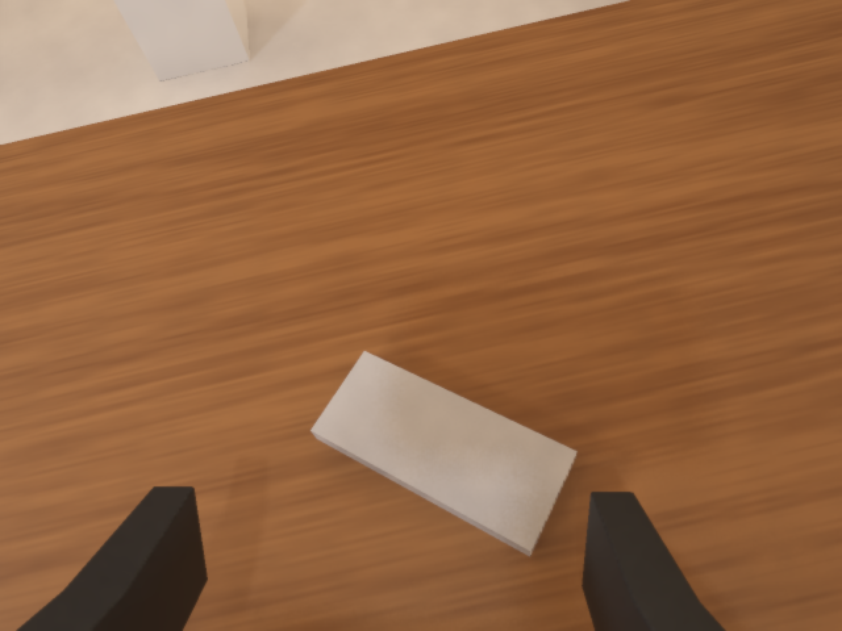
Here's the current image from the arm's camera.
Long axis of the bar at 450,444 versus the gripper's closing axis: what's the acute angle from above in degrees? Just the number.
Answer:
29
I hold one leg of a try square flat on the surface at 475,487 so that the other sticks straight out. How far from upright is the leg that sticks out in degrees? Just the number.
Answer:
0
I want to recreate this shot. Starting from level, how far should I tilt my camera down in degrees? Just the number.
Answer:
58
